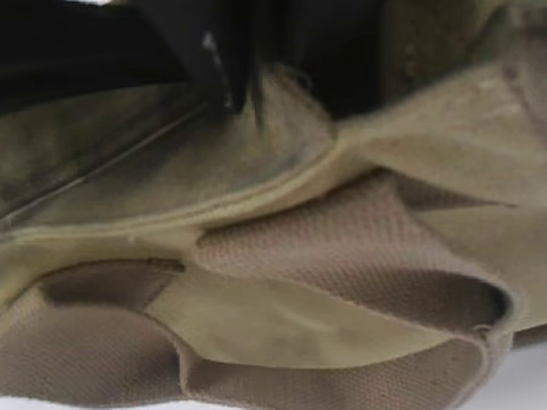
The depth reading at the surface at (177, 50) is 9.6 cm.
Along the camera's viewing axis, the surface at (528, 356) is 28.5 cm out.
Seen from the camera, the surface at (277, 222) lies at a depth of 12.7 cm.
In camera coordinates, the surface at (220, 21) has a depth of 8.9 cm.
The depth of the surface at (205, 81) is 10.5 cm.
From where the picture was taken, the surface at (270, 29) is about 10.2 cm away.
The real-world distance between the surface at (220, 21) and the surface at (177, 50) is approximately 1.0 cm.
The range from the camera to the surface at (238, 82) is 10.6 cm.
